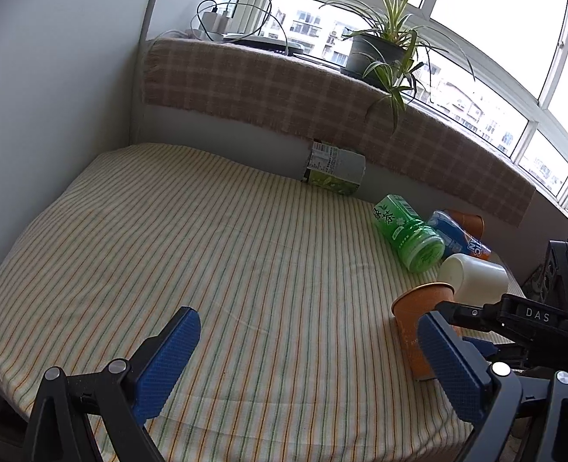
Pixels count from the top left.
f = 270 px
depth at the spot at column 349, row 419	0.168 m
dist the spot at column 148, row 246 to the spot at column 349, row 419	0.247 m
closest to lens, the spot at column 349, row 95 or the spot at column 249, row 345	the spot at column 249, row 345
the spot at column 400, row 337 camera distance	0.249 m
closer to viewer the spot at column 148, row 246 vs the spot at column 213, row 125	the spot at column 148, row 246
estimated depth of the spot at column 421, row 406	0.184 m
